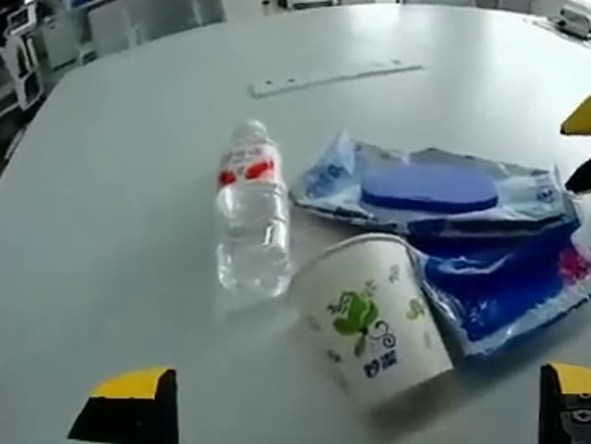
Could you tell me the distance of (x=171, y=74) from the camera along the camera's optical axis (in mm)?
588

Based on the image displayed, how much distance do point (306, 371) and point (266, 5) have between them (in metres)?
3.585

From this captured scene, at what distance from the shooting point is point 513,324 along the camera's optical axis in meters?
0.164

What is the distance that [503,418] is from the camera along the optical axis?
15.3 cm

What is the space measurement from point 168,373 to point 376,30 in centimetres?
83.2

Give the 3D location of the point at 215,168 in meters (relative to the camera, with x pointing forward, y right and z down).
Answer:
(0.349, -0.084, -0.055)

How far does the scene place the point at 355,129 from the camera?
1.257 ft

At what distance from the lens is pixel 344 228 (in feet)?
0.905

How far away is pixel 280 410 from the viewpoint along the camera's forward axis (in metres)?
0.179

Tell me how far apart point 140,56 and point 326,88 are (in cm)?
56.6

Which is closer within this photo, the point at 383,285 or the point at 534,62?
the point at 383,285

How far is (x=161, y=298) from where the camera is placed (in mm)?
242

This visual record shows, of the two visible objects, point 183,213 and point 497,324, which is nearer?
point 497,324

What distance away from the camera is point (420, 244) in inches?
8.67

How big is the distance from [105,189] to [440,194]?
1.125 feet

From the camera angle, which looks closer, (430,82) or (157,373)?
(157,373)

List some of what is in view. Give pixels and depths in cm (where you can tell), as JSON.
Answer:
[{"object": "flat white strip", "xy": [324, 78], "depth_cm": 49.5}, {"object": "paper cup", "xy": [365, 330], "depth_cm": 15.5}, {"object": "white round table", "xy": [153, 160], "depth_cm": 37.6}, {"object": "clear water bottle", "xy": [251, 217]}]

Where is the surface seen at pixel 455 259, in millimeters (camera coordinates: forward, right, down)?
(185, 93, 22)
